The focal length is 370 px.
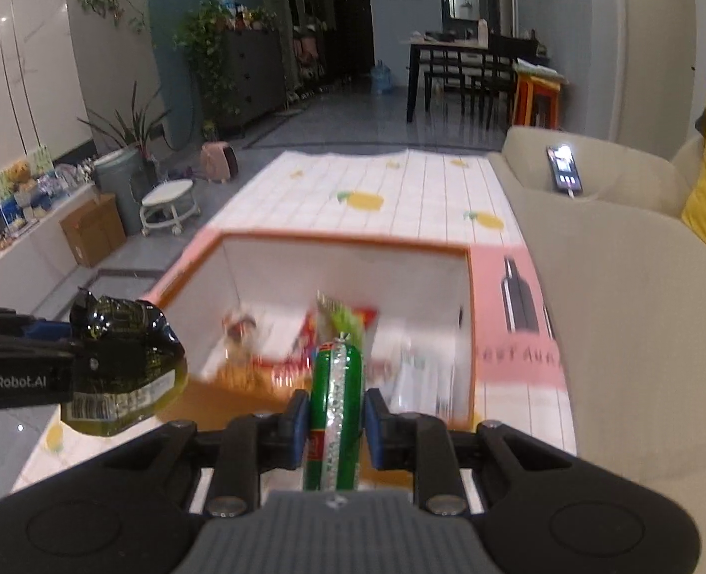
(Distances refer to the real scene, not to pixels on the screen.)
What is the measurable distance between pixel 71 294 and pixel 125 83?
149.4cm

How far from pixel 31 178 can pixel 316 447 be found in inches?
78.74

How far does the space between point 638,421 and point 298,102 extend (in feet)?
15.150

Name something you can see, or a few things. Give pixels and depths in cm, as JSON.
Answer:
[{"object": "green sausage stick", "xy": [336, 396], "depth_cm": 13.0}, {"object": "pouch", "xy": [122, 362], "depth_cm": 15.8}]

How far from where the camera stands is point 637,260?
557 mm

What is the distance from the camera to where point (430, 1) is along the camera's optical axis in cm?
371.6

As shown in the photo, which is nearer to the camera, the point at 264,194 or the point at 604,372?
the point at 604,372

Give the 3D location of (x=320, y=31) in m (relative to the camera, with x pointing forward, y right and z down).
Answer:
(4.856, -0.449, -3.999)

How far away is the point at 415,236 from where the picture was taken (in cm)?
63.1

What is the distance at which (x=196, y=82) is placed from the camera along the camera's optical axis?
258.1 cm

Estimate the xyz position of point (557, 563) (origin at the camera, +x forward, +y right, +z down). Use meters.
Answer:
(0.037, 0.030, 0.039)

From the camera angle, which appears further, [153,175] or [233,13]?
[233,13]

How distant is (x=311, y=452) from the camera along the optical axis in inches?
4.64

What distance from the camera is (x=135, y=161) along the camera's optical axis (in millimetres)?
1533

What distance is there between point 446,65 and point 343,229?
3.330 m

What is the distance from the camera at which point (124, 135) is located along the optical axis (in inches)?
69.26

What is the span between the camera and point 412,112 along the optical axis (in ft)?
10.139

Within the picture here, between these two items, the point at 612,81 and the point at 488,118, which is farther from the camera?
the point at 488,118
